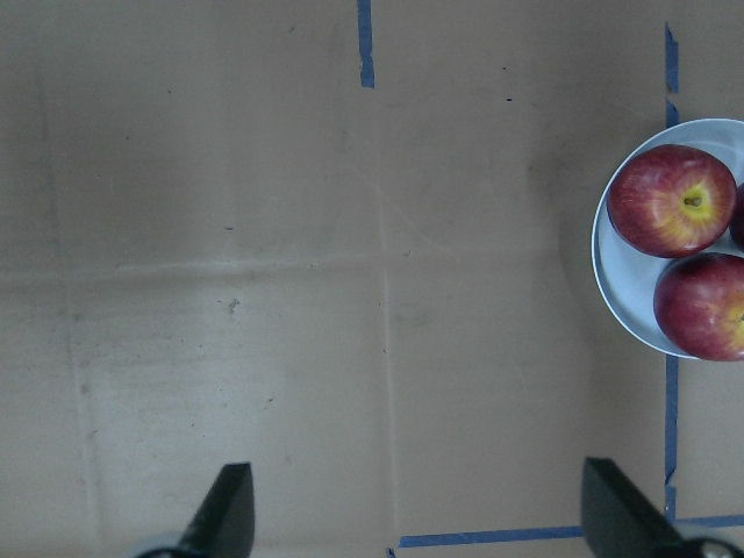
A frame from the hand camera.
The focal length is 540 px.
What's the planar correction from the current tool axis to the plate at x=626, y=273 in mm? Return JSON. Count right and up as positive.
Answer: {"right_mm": 183, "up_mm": 36}
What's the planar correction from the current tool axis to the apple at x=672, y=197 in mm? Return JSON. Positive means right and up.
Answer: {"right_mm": 183, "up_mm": 92}
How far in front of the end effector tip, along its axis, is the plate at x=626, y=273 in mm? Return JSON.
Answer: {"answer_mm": 269}
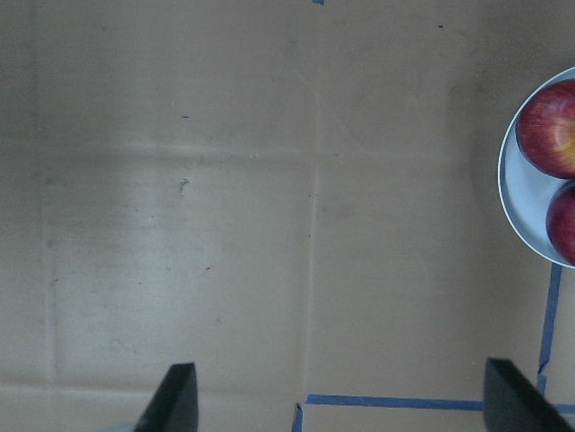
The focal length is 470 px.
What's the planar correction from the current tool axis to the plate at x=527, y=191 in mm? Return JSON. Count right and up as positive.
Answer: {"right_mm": 188, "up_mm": 41}
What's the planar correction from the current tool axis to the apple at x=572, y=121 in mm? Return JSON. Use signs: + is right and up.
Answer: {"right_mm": 189, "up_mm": 99}
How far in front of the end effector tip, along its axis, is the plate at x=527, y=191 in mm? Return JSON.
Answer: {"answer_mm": 272}
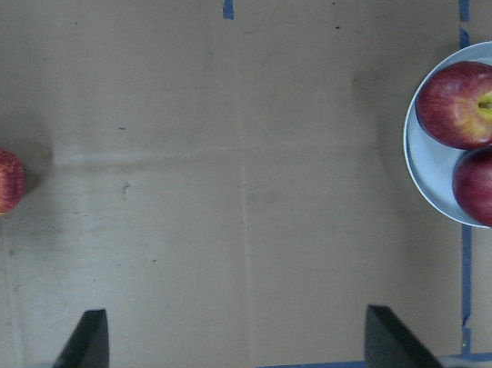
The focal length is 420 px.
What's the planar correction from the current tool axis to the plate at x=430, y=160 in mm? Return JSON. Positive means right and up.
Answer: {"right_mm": 215, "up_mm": 36}
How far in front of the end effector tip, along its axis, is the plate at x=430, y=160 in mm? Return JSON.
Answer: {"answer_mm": 273}
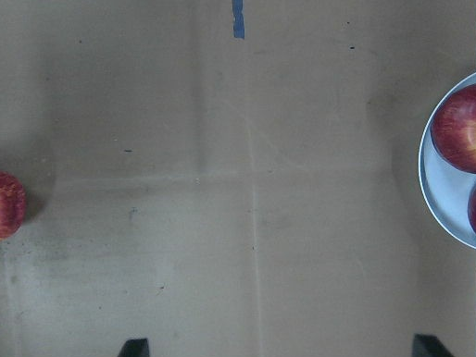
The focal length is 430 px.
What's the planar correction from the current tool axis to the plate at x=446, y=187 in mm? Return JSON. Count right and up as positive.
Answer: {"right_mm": 183, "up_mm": 37}
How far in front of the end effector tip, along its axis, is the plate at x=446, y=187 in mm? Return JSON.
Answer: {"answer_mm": 269}
